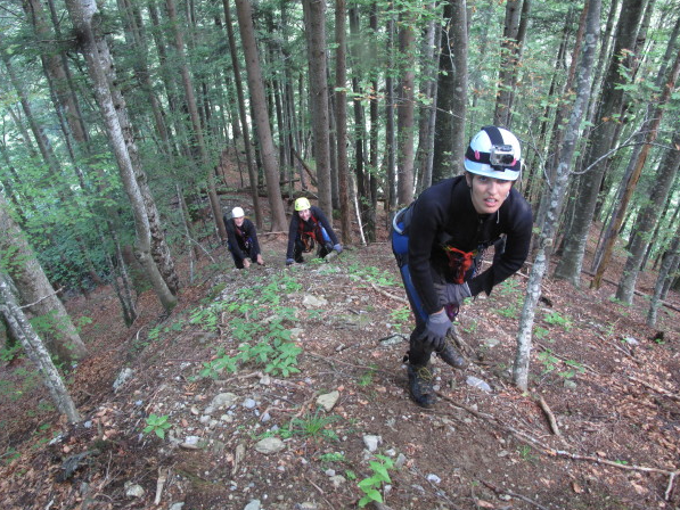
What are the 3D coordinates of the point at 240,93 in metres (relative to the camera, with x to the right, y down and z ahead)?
(-3.45, -5.58, 12.47)

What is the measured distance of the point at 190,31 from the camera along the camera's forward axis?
495 inches

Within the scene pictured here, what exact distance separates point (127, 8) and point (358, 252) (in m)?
10.9

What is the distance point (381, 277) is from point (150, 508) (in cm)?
520

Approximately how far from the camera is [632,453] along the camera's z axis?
11.1 ft

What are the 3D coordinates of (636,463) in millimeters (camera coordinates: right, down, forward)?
(2644, 1871, 3264)

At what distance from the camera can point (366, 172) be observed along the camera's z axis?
16.2 meters

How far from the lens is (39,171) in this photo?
6948 millimetres

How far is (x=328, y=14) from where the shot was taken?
1427 cm

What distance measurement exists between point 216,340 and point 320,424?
92.6 inches

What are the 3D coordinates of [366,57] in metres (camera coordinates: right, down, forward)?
(0.70, -5.37, 9.87)

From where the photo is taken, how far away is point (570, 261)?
377 inches

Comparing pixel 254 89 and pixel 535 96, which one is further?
pixel 254 89

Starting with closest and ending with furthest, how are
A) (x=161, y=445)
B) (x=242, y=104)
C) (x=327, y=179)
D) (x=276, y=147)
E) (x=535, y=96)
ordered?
(x=161, y=445) < (x=535, y=96) < (x=327, y=179) < (x=242, y=104) < (x=276, y=147)

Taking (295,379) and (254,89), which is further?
(254,89)

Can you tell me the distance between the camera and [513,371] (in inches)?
160

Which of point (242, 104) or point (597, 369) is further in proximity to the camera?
point (242, 104)

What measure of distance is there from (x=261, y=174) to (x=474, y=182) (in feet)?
70.5

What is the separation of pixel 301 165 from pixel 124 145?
13.0m

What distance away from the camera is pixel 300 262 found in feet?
27.6

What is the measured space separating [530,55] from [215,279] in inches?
337

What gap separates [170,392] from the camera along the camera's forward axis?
4.07 metres

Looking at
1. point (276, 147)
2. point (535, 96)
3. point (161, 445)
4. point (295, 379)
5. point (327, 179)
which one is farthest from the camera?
point (276, 147)
